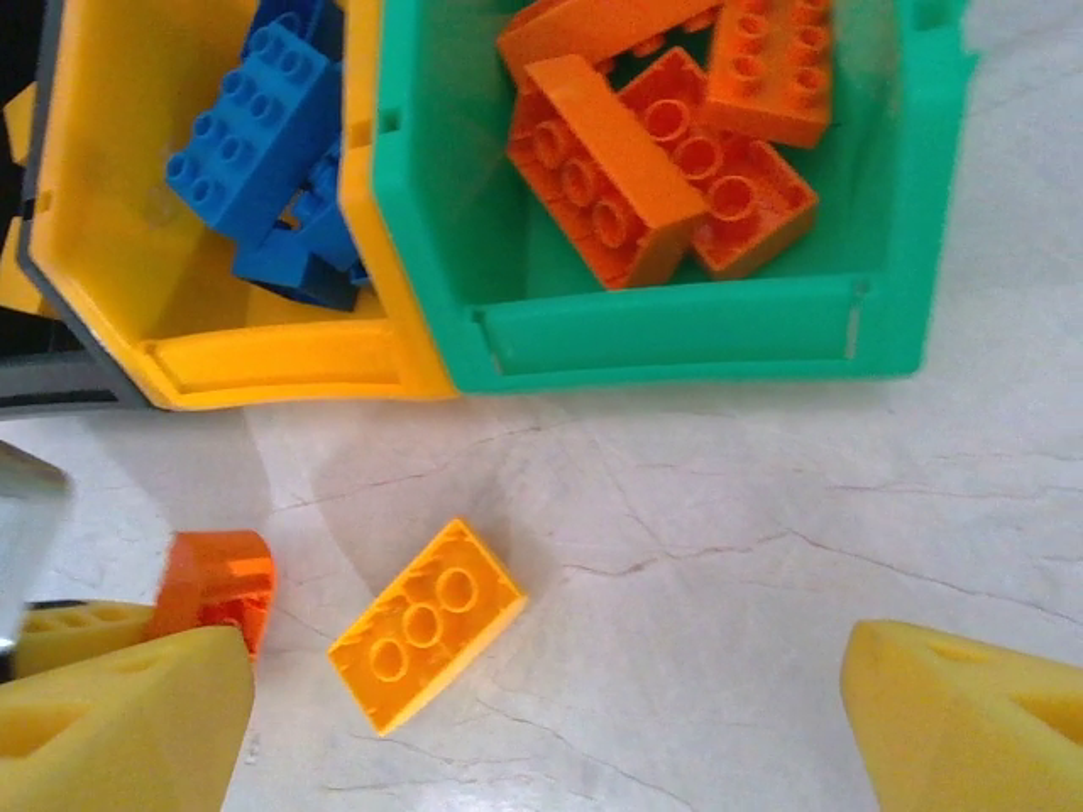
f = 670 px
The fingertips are 11 centimeters off the table.
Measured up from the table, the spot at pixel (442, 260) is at 6 centimeters.
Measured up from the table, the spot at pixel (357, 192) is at 8 centimeters.
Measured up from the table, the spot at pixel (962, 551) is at 0 centimeters.
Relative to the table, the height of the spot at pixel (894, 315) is 4 centimeters.
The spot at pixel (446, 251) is 6 centimeters above the table.
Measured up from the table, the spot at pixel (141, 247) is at 5 centimeters.
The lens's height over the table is 20 centimeters.
